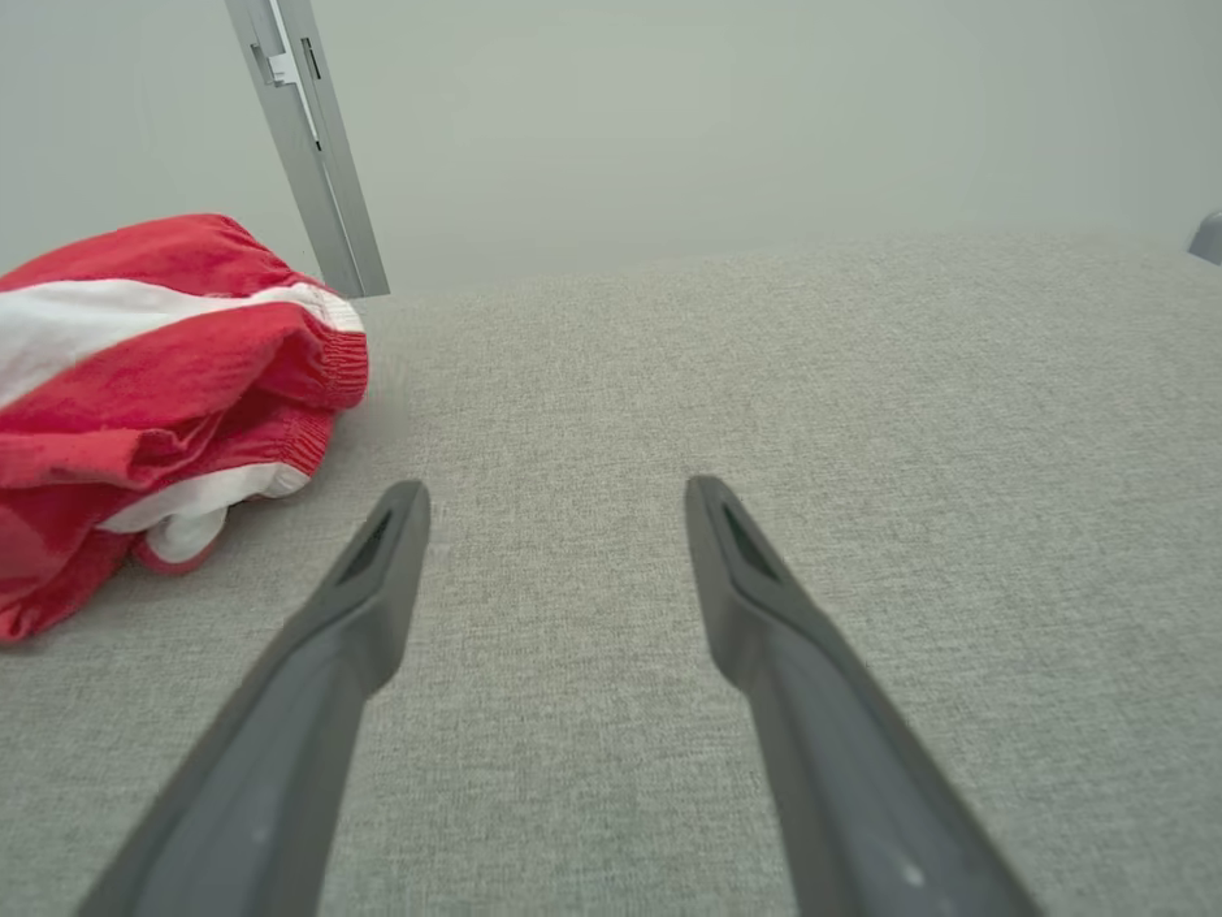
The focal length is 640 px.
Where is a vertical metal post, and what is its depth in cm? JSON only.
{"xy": [281, 89], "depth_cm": 61.9}
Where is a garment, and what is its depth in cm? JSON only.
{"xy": [120, 394], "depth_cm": 18.9}
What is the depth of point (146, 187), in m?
0.674
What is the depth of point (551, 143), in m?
0.645
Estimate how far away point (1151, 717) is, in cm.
15.3
